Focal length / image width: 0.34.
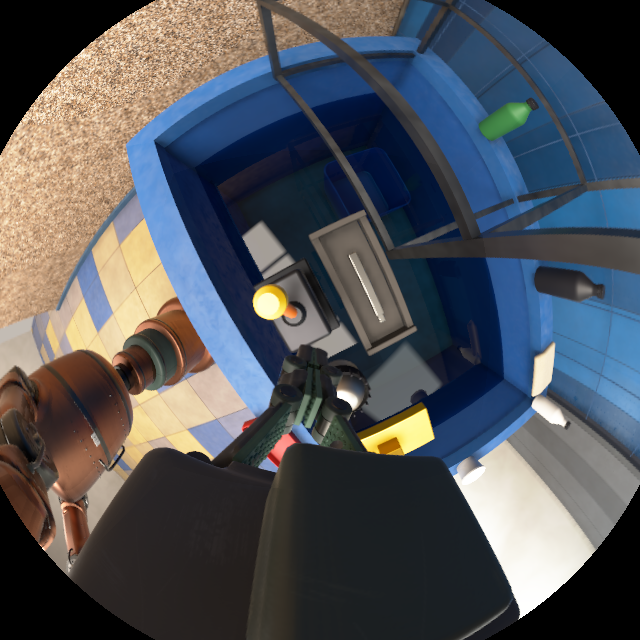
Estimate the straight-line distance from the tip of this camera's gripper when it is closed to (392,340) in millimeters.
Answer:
318

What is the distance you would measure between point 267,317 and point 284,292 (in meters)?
0.033

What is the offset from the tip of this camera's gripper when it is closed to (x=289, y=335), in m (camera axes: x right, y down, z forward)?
(-0.041, -0.013, 0.177)

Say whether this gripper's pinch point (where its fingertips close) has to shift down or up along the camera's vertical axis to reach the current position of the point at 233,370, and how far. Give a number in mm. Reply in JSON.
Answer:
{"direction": "down", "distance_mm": 82}

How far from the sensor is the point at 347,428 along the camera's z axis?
0.302 feet

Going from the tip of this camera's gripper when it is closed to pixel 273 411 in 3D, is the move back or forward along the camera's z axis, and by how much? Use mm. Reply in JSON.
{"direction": "back", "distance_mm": 79}

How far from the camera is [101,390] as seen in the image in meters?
0.395

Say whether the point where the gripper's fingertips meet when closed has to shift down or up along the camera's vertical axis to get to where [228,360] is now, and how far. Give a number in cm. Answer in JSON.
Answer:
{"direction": "down", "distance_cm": 5.7}

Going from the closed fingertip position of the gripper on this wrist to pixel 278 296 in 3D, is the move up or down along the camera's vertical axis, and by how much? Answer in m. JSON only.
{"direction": "up", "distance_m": 0.063}

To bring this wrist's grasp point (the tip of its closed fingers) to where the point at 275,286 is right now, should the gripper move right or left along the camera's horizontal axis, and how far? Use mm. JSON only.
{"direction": "left", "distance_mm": 40}

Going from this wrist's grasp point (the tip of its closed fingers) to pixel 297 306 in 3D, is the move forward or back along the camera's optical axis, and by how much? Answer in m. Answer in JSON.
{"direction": "forward", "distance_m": 0.154}

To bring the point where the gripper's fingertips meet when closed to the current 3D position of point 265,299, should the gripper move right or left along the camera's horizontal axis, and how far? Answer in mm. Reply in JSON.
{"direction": "left", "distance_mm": 49}

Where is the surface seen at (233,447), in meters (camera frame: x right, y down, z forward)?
(-0.032, 0.048, 0.067)

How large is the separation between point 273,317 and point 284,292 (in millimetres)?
30

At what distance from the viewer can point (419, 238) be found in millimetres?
429

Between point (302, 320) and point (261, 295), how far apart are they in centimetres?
11.6

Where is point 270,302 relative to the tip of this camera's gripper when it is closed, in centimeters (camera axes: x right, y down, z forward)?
(-4.4, -5.7, 5.6)

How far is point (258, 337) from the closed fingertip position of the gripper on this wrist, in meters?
0.438

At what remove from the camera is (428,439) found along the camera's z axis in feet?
1.633

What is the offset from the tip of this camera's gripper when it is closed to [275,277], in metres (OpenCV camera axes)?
(-0.071, -0.114, 0.210)
